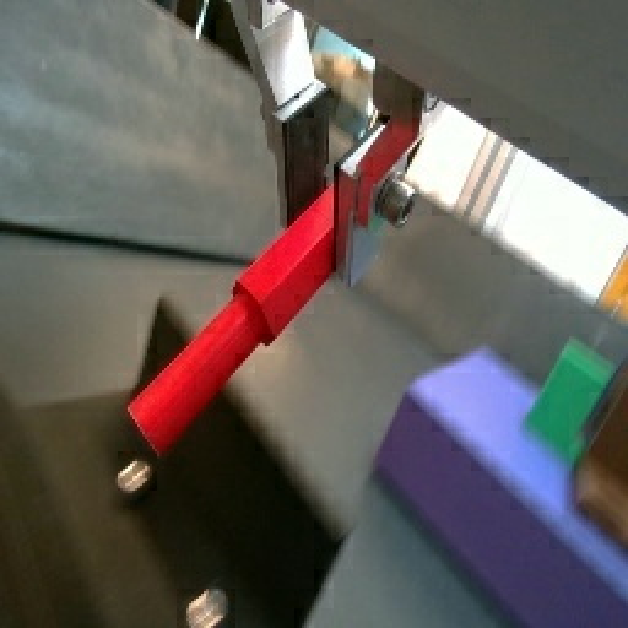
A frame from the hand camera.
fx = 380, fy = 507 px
**Question:** Let me know the depth of pixel x=491, y=413. Reply in plain English.
**Answer:** Pixel x=491, y=413 sits 27.9 cm from the camera.

**Question:** Work out how much farther pixel x=585, y=474 lies from the camera than pixel x=91, y=398 does. Reply in plain English.
**Answer:** The front-to-back separation from pixel x=91, y=398 back to pixel x=585, y=474 is 6.0 cm.

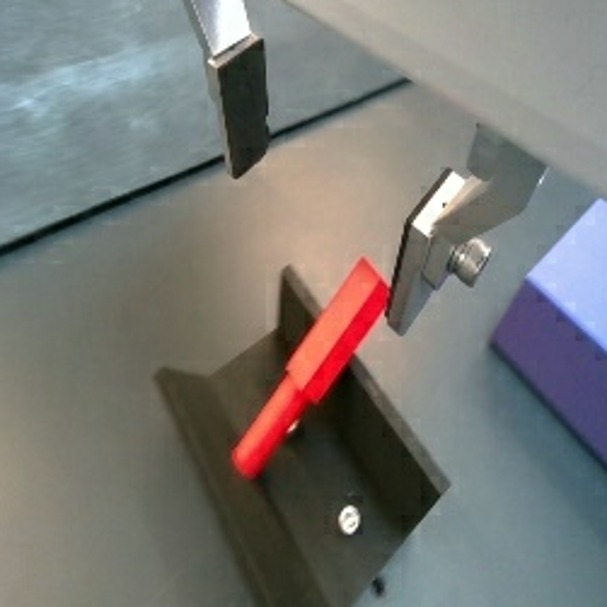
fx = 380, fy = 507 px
**Question:** Let me know the depth of pixel x=172, y=441. Reply in plain English.
**Answer:** Pixel x=172, y=441 sits 21.1 cm from the camera.

**Question:** Work out how much farther pixel x=117, y=76 lies from the camera than pixel x=243, y=458 does. Reply in plain English.
**Answer:** The front-to-back separation from pixel x=243, y=458 back to pixel x=117, y=76 is 10.3 cm.

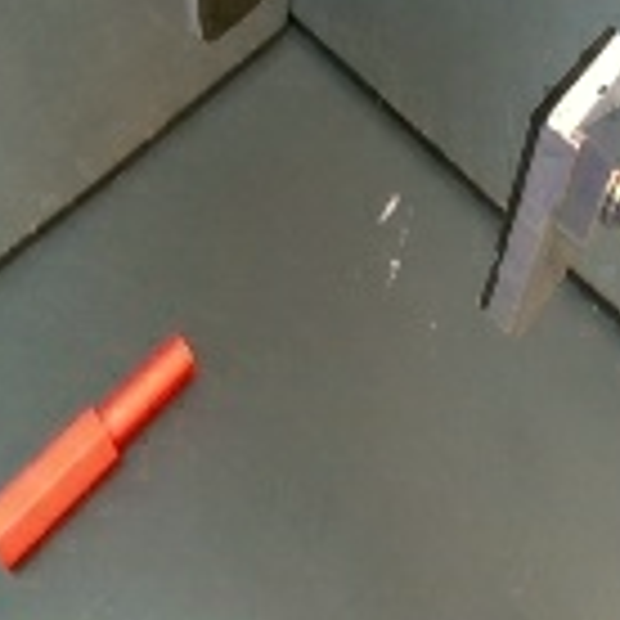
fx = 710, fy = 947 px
**Question:** Let me know the depth of pixel x=181, y=303. Reply in plain English.
**Answer:** Pixel x=181, y=303 sits 35.0 cm from the camera.

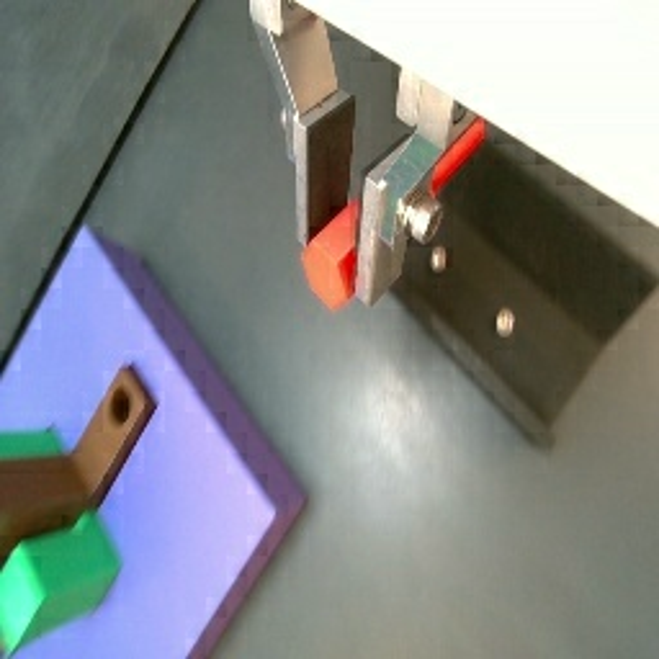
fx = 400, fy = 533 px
**Question:** Let me know the depth of pixel x=541, y=637. Reply in plain English.
**Answer:** Pixel x=541, y=637 sits 22.8 cm from the camera.

